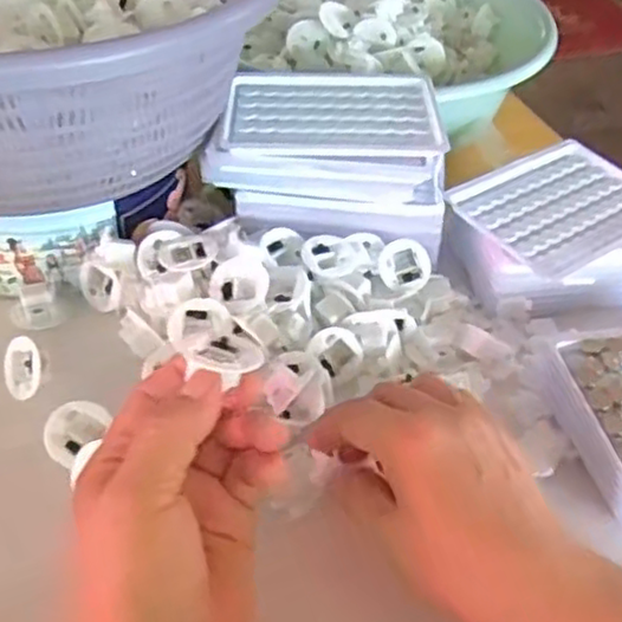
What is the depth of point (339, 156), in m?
0.452
